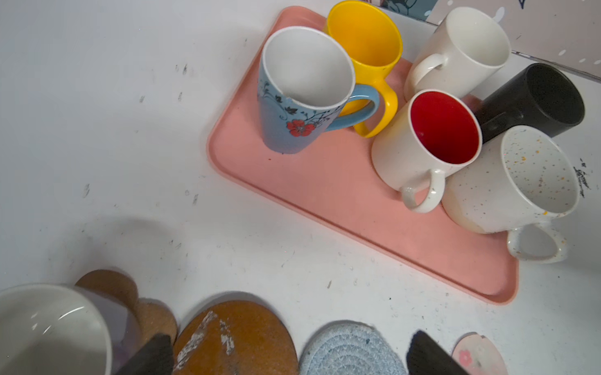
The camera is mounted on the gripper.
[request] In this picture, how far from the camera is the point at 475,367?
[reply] 12 in.
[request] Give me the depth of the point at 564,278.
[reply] 14 in.
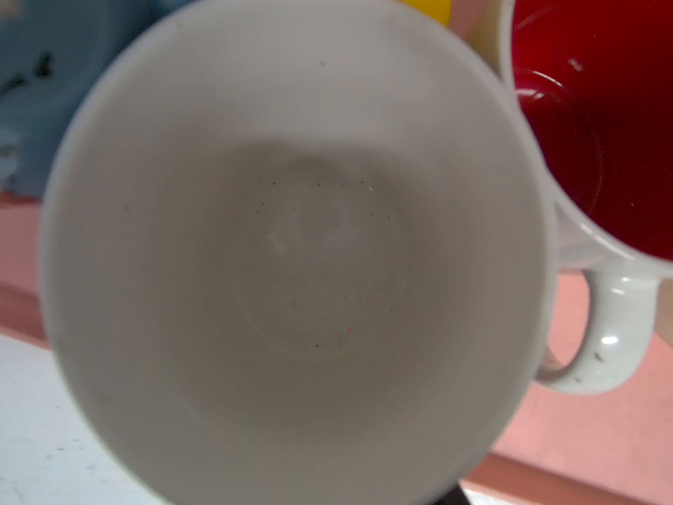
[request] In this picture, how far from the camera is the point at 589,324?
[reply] 3 in.
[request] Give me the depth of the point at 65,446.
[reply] 6 in.
